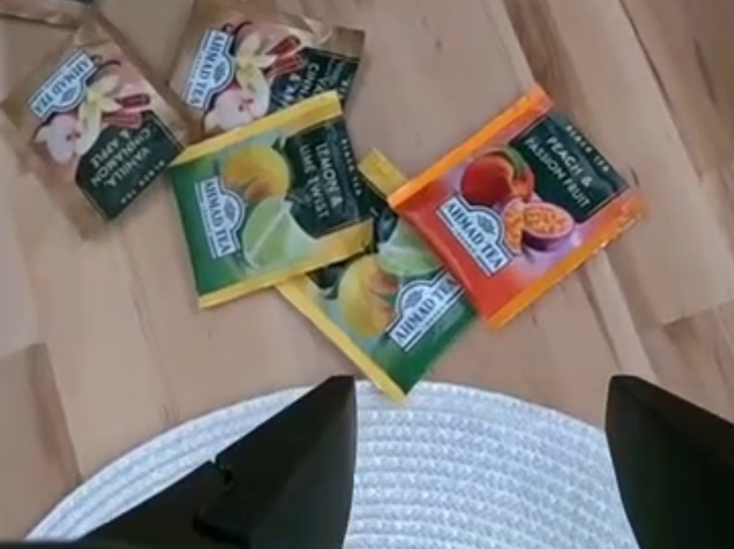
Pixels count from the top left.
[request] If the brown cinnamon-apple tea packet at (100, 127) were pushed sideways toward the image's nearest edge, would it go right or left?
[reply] left
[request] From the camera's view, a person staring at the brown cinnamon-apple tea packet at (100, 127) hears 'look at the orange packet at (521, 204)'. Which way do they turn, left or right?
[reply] right
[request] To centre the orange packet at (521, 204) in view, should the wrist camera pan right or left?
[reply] right
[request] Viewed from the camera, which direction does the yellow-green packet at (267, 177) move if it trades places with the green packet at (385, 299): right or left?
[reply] right
